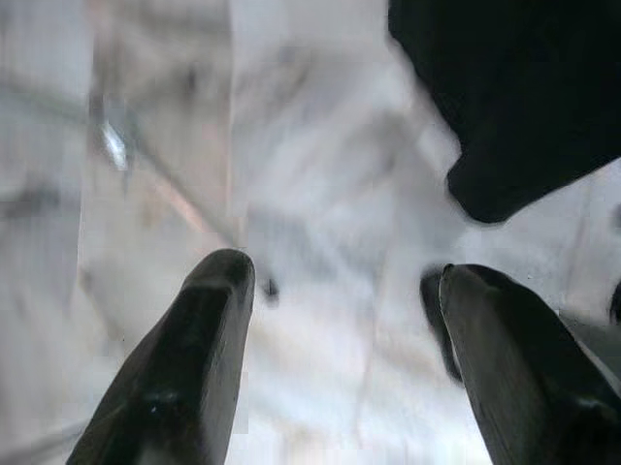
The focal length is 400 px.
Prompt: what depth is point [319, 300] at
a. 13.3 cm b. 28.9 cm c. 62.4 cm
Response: c.

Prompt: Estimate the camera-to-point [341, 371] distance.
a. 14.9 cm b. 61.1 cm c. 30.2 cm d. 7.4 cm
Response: b.

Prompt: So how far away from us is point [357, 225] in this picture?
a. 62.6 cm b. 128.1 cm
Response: a.

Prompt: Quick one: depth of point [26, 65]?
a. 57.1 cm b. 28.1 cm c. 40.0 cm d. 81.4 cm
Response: d.

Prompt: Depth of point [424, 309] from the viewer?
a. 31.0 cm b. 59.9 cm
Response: b.

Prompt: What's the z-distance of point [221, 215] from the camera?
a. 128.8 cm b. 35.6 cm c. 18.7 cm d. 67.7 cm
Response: d.

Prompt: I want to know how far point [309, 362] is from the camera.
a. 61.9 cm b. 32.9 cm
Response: a.

